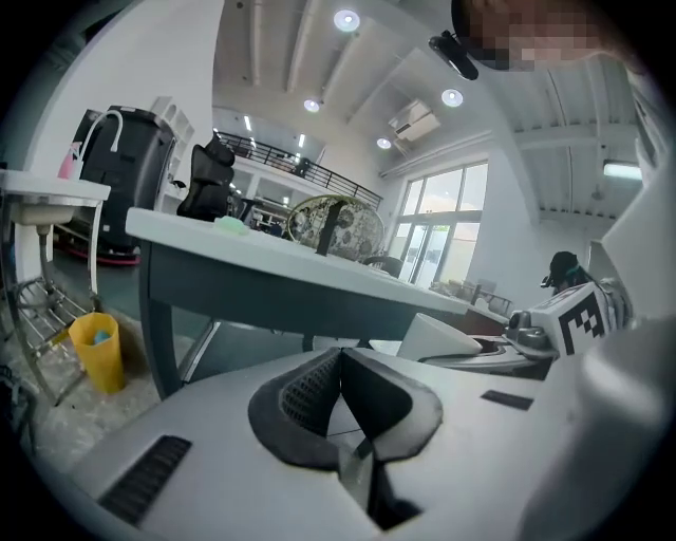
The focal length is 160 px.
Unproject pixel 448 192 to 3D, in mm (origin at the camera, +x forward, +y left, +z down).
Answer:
(4044, -3342, -2349)

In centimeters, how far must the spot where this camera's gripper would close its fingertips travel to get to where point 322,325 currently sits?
12.0

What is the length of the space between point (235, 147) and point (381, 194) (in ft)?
19.860

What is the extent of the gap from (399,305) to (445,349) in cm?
14.4

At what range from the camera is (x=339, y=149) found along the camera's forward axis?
517.3cm

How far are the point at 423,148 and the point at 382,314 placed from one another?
6492mm

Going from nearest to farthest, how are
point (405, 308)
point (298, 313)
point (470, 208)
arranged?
point (298, 313) < point (405, 308) < point (470, 208)

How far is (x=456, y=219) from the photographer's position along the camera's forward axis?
146.01 inches

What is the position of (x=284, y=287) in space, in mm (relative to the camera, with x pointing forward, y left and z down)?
(189, 67, 23)

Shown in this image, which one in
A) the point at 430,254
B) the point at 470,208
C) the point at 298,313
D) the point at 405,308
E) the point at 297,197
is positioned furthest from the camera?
the point at 297,197

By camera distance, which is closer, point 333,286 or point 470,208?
point 333,286

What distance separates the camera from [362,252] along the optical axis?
82.4cm

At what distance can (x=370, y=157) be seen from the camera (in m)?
5.600

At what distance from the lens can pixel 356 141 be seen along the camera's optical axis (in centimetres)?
512.7

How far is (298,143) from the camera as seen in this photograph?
482.7cm

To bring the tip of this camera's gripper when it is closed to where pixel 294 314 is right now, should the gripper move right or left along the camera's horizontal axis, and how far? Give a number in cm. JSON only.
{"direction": "left", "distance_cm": 6.8}

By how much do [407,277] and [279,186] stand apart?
5.419 metres

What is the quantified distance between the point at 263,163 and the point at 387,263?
5.570m

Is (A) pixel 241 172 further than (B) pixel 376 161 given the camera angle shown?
No

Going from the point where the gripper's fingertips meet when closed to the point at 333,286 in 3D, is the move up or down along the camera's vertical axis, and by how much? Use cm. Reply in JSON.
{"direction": "up", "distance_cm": 3.0}

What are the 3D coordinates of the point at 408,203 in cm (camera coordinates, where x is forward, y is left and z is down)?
(553.5, -262.9, -251.8)

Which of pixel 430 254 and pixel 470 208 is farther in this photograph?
pixel 430 254

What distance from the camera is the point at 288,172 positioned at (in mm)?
4976

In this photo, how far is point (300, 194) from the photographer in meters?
5.457

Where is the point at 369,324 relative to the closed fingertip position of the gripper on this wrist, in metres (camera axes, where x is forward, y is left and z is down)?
(0.141, -0.041, 0.038)

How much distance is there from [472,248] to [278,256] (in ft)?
14.769

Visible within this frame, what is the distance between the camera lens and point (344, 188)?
5859mm
